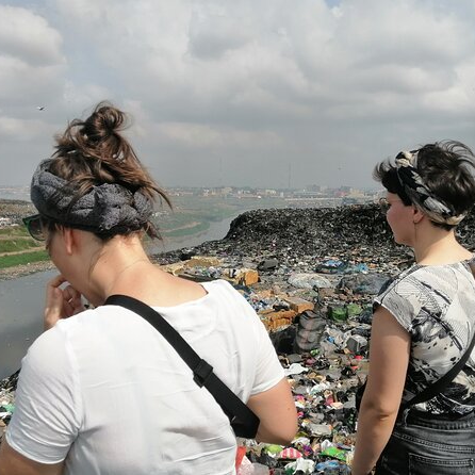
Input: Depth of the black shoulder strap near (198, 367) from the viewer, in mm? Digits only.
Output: 1274
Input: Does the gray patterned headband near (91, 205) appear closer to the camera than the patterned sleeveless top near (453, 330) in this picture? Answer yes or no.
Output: Yes
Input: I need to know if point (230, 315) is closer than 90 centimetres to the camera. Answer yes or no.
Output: No
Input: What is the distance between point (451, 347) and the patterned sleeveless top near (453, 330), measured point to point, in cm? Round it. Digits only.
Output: 4
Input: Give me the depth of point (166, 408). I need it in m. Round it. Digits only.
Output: 1.25
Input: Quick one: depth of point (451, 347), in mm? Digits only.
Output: 1666
